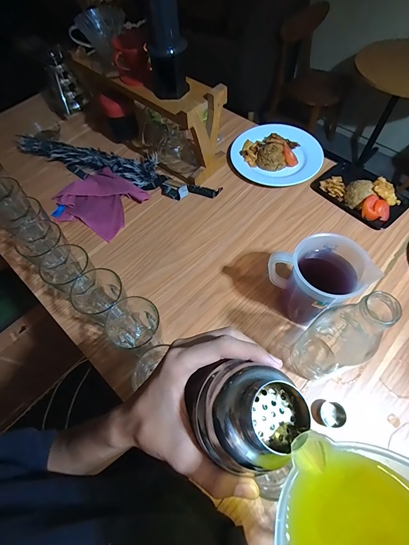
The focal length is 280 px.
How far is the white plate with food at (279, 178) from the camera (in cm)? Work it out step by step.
Opposite edges: (228, 155), (324, 155)
True size: about 26.9 cm
Apparent size = 324 - 228 = 96 px
Depth = focal length * true size / apparent size = 280 * 26.9 / 96 = 78.5 cm
